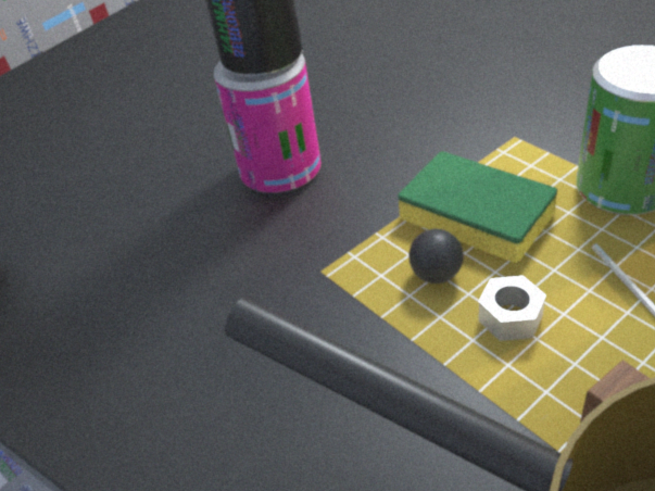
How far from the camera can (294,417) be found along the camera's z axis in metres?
0.442

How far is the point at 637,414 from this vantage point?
13.07 inches

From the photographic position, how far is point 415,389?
0.318 m

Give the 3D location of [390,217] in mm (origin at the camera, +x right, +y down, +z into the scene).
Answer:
(52, -23, 571)

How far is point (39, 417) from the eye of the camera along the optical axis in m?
0.468

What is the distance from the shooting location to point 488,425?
0.307m

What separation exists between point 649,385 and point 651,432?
1.77 inches

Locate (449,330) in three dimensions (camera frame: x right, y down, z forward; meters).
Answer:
(0.084, 0.059, 0.477)

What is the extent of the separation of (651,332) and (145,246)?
1.286 feet

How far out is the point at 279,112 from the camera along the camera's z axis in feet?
1.819

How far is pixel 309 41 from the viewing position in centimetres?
81.5

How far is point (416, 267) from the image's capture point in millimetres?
493

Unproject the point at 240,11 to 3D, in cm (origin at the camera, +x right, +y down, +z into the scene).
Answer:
(-6.2, -16.8, 50.2)

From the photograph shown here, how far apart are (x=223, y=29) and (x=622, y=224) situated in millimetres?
338

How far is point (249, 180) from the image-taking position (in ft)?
1.998
